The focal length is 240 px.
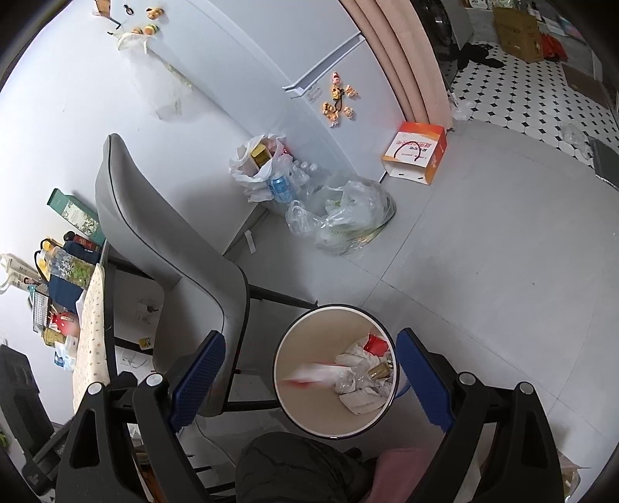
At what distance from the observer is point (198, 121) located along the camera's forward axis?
33.80 inches

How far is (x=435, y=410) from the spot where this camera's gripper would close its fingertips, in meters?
0.080

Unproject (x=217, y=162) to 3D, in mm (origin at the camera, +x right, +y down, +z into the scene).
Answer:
(-448, -501, 1021)

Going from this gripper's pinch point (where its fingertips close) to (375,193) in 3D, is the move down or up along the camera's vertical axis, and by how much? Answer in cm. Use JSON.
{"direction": "up", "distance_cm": 25.8}

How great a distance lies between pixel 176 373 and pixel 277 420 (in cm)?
95.4

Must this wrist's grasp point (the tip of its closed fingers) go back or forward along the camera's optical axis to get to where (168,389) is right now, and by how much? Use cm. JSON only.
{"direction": "back", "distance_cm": 6.4}

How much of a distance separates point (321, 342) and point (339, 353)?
11.0 centimetres

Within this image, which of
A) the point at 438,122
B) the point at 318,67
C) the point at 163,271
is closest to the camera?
the point at 318,67

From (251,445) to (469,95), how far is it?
5.667ft

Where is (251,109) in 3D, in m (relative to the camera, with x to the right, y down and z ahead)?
(-0.230, -0.614, 0.771)

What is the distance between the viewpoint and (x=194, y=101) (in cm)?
79.1

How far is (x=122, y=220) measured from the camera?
331mm

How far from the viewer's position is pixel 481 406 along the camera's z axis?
0.172 feet

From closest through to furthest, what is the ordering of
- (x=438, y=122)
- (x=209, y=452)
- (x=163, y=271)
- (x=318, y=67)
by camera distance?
(x=318, y=67)
(x=163, y=271)
(x=438, y=122)
(x=209, y=452)

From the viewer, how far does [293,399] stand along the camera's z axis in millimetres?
421

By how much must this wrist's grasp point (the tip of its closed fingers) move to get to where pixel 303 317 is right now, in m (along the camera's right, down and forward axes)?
(-0.012, 0.061, 0.313)

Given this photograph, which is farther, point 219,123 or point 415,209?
point 219,123

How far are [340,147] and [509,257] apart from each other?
2.274 ft

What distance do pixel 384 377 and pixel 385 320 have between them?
26.8 cm

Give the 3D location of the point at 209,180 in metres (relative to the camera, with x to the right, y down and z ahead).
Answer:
(-0.491, -0.417, 1.041)

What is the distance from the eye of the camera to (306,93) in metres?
0.570

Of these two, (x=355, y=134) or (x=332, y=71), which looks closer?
(x=332, y=71)

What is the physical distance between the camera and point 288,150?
0.976 metres

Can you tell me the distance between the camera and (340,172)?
3.009ft

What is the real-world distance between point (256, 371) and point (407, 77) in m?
1.404

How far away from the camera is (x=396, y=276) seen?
0.798 metres

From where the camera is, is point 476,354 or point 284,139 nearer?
point 476,354
